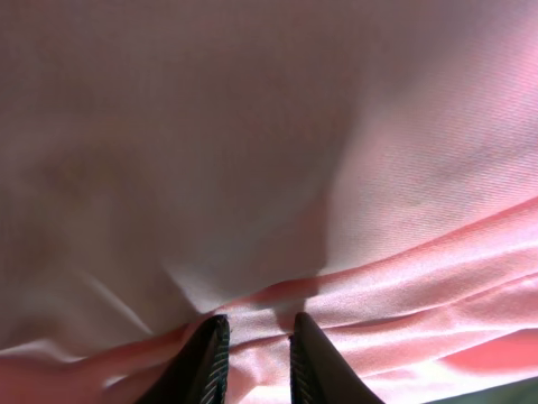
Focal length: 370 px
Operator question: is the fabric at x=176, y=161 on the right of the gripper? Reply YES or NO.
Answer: NO
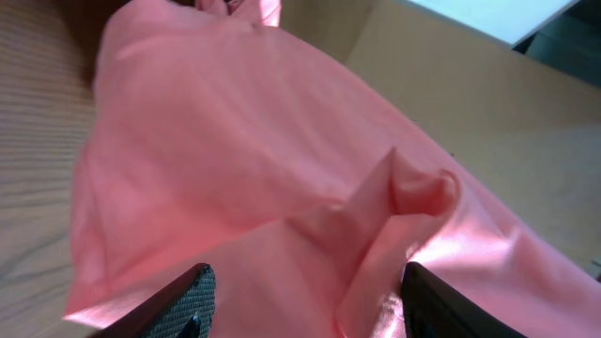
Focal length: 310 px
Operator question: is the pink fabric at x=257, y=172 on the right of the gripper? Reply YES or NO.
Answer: NO
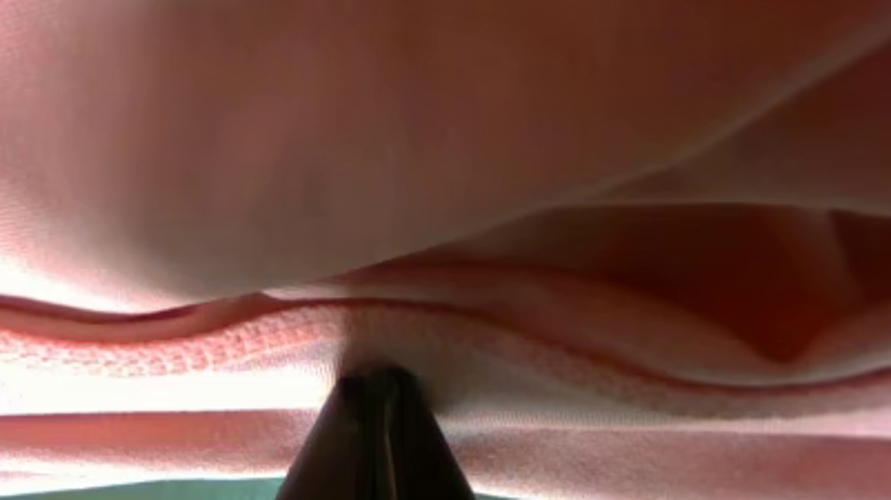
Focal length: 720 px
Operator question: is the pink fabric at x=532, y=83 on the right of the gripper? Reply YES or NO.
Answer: YES
